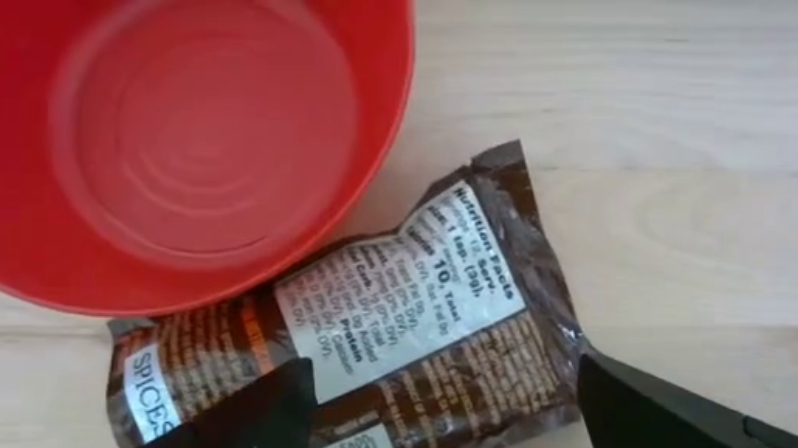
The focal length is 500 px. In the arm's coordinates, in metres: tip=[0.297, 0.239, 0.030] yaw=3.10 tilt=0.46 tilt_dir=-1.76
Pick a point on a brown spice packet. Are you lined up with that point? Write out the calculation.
Brown spice packet: pixel (425, 310)
Going straight down, the gripper lands at: (435, 369)
Gap right in the image ≈ -0.003 m
Gap up in the image ≈ 0.014 m
Image right, in the arm's axes = (cos(yaw), sin(yaw)) = (cos(3.10), sin(3.10)) = (-0.999, 0.042)
Image up, in the arm's axes = (-sin(yaw), cos(yaw)) = (-0.042, -0.999)
Move = gap right × image right + gap up × image up = -0.003 × (-0.999, 0.042) + 0.014 × (-0.042, -0.999) = (0.002, -0.014) m
Goal = tip + move = (0.297, 0.239) + (0.002, -0.014) = (0.299, 0.225) m
Distance to move = √(0.002² + (-0.014)²) = 0.014 m
Lined up (within 0.02 m)? 0.014 < 0.02, so yes
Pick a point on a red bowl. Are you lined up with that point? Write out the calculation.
Red bowl: pixel (146, 138)
Going straight down, the gripper lands at: (435, 369)
Gap right in the image ≈ -0.079 m
Gap up in the image ≈ 0.063 m
Image right, in the arm's axes = (cos(yaw), sin(yaw)) = (cos(3.10), sin(3.10)) = (-0.999, 0.042)
Image up, in the arm's axes = (-sin(yaw), cos(yaw)) = (-0.042, -0.999)
Move = gap right × image right + gap up × image up = -0.079 × (-0.999, 0.042) + 0.063 × (-0.042, -0.999) = (0.076, -0.066) m
Goal = tip + move = (0.297, 0.239) + (0.076, -0.066) = (0.373, 0.173) m
Distance to move = √(0.076² + (-0.066)²) = 0.101 m
Lined up (within 0.02 m)? 0.101 ≥ 0.02, so no
